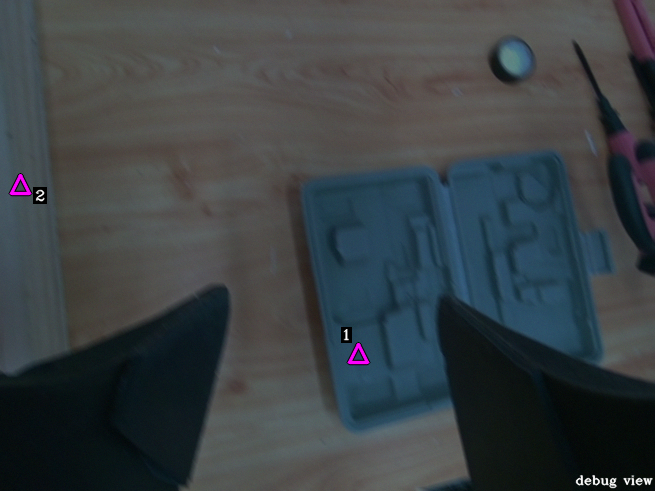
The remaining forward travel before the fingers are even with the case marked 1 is 6.3 cm.
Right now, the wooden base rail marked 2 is 23.7 cm from the gripper tips.
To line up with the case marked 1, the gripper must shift right.
